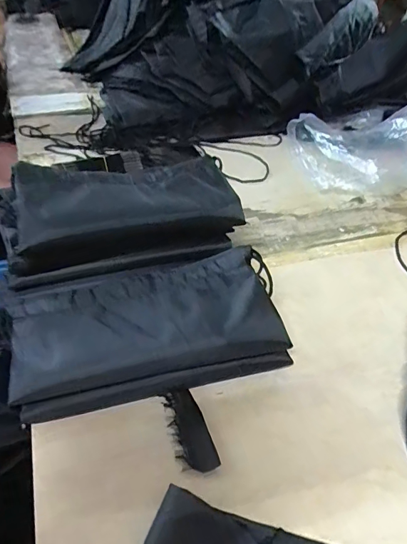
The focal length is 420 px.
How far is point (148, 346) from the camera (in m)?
0.431
